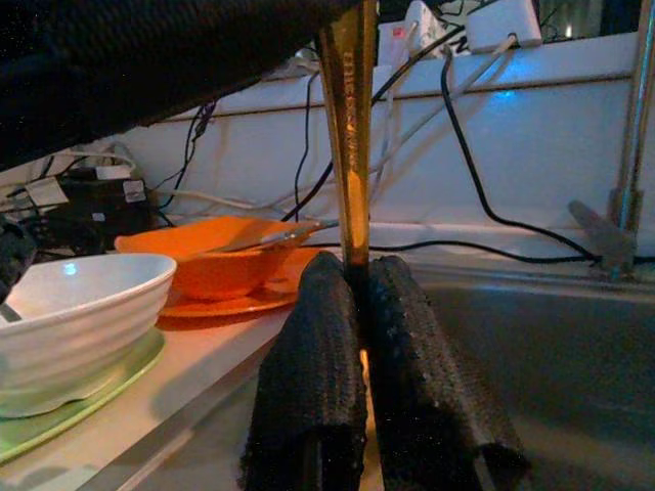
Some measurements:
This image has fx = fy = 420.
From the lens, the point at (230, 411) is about 0.239 meters away.
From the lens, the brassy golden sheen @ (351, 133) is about 0.076 meters away.
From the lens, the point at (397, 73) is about 0.468 meters away.
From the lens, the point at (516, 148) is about 0.457 meters away.
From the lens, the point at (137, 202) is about 0.685 meters away.
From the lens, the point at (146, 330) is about 0.254 meters away.
